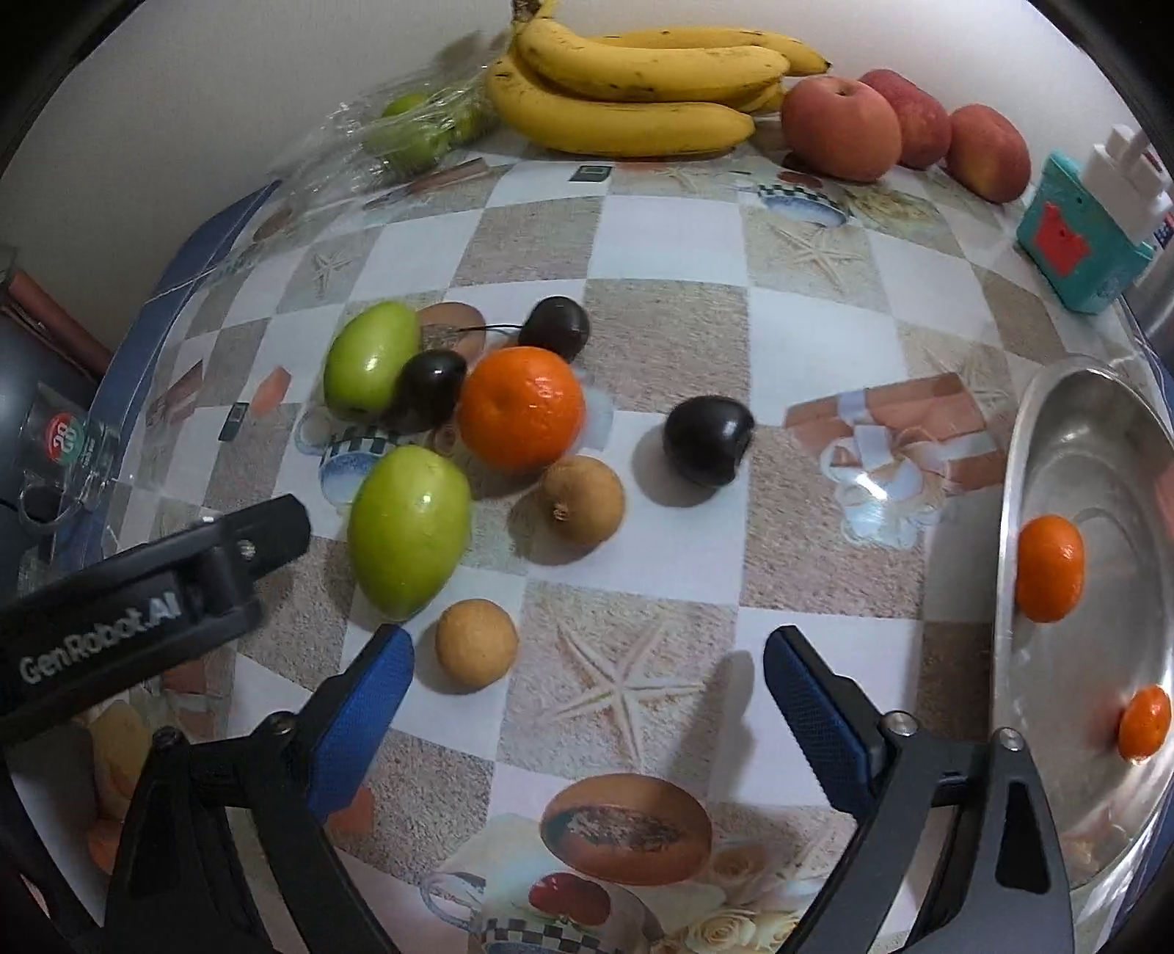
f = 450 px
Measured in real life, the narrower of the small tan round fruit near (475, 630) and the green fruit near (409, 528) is the small tan round fruit.
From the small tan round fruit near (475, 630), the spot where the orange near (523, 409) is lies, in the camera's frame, 13mm to the right, 62mm up and 7mm forward.
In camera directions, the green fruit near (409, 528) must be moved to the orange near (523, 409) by 32mm to the right, 34mm up and 5mm forward.
